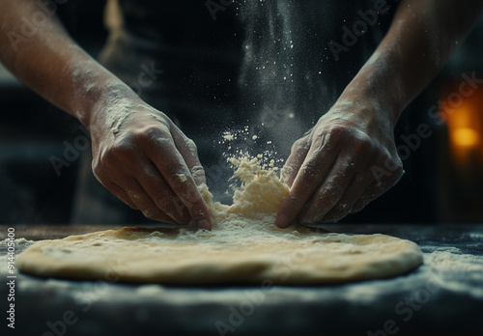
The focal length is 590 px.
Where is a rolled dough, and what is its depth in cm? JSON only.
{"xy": [225, 248], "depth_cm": 61.6}
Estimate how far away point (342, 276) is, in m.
0.531
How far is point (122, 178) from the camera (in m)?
0.716
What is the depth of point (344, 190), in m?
0.725
